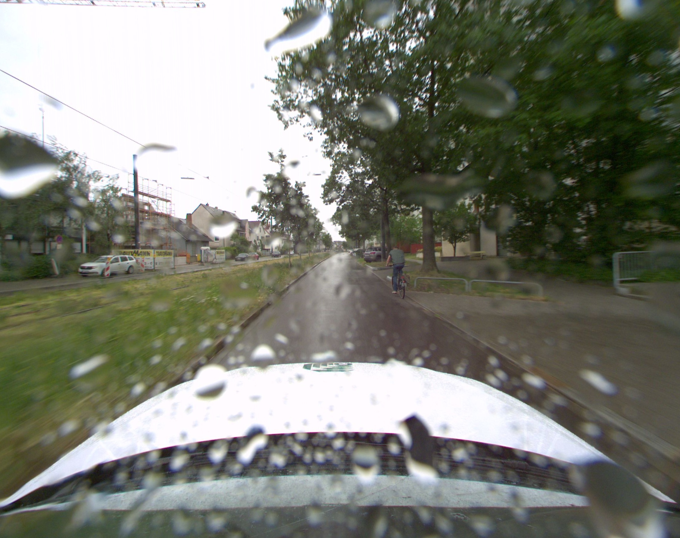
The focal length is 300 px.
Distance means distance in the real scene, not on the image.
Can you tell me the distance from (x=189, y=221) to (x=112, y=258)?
33.3m

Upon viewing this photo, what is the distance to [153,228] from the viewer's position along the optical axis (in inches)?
1514

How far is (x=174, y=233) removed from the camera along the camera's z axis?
157 feet

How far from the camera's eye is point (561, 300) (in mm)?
8543

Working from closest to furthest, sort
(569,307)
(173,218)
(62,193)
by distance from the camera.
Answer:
(569,307) < (62,193) < (173,218)

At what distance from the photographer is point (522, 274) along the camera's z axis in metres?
14.3

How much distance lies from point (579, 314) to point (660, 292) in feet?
15.3

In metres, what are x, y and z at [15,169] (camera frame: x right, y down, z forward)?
(-20.48, -6.15, 17.53)

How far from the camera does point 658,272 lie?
952cm

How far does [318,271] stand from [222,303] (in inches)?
544

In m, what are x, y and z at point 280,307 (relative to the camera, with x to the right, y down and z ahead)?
(-1.60, 1.00, 7.99)

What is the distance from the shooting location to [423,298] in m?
9.58

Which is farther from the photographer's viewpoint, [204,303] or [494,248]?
[494,248]

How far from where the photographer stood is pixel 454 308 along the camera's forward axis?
798 cm

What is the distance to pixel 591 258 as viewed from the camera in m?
11.5

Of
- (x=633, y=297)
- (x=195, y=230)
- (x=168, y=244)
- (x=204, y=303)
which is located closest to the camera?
(x=204, y=303)

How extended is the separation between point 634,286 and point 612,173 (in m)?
4.00

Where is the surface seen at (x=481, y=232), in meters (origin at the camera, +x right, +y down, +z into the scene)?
(13.68, -3.63, 30.23)

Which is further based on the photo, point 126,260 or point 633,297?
point 126,260

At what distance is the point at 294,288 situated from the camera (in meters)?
11.7

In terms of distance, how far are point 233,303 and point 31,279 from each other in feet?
70.7

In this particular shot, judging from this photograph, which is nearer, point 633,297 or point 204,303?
point 204,303

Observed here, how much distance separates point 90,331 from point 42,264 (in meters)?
22.0
